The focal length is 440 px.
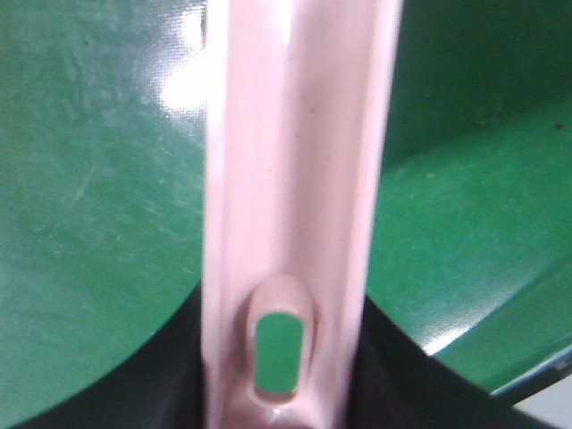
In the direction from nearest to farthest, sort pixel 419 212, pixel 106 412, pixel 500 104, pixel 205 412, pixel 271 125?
pixel 106 412 < pixel 205 412 < pixel 271 125 < pixel 500 104 < pixel 419 212

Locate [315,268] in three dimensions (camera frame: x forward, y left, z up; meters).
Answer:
(0.105, -0.010, -0.017)

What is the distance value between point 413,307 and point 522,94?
0.105 meters

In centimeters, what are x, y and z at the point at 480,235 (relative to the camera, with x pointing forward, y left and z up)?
(18.0, -8.4, -1.5)

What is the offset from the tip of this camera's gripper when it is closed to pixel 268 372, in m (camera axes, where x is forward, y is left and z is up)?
(0.102, 0.002, -0.057)

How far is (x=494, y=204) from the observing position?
0.171 metres

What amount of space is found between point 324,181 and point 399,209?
0.075m

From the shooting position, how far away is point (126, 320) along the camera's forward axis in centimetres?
23.9

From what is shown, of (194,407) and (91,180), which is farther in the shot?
(91,180)

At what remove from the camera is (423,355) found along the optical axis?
0.261 feet

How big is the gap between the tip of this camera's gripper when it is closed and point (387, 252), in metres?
0.086

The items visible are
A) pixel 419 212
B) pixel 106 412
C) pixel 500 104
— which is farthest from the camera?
pixel 419 212

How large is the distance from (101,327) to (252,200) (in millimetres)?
174

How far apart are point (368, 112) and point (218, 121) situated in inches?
1.49

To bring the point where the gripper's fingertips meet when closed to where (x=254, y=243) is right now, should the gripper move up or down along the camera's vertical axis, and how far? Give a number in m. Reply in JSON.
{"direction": "up", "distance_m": 0.018}

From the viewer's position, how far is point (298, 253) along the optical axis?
0.113 meters

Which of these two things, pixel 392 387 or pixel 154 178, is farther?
pixel 154 178

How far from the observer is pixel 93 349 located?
25.8 centimetres

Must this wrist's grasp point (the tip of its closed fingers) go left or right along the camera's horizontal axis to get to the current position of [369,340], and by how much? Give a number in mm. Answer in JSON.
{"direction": "right", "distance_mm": 18}

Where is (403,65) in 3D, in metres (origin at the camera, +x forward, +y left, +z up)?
(0.148, -0.044, 0.044)

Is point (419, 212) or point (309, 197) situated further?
point (419, 212)

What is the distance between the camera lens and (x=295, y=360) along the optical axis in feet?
0.721

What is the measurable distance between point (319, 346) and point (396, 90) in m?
0.100

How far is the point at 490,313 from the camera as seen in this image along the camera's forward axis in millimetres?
202

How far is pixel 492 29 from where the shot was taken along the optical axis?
5.44 inches

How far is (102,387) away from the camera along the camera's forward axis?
68 millimetres
